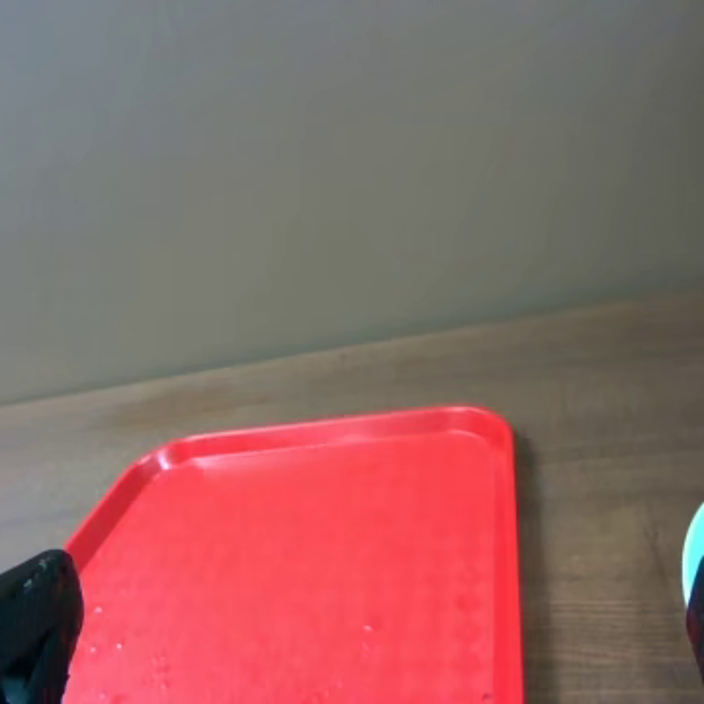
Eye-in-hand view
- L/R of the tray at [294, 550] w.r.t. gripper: left
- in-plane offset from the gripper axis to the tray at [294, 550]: 5.7 centimeters to the left / 19.8 centimeters down
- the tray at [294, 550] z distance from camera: 38.3 centimeters
